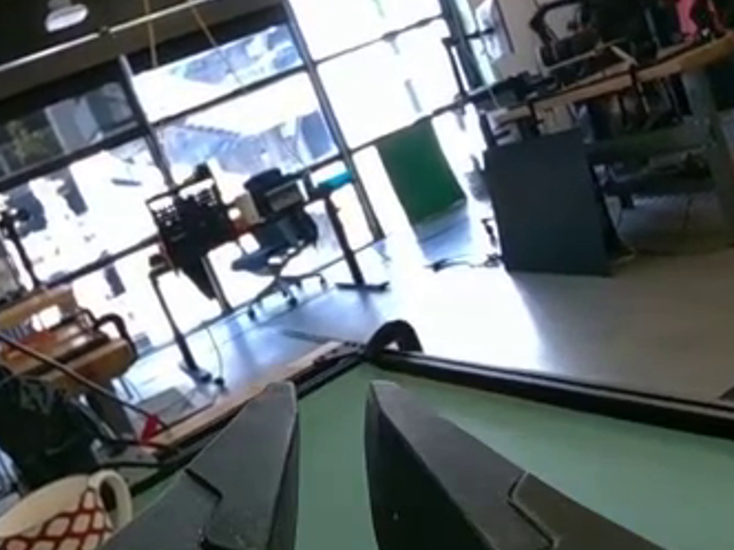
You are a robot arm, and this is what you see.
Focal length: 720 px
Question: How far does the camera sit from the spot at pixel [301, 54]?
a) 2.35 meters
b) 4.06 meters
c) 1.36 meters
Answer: b

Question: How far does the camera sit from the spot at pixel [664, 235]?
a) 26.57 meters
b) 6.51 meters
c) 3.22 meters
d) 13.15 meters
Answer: c

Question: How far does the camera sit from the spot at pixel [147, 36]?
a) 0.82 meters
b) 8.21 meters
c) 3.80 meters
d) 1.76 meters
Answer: c

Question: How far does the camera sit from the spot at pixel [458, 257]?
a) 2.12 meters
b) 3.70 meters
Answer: b

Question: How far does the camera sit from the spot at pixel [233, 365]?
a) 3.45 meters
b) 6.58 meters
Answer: a

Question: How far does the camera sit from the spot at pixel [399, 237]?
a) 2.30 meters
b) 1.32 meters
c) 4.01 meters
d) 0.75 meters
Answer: c

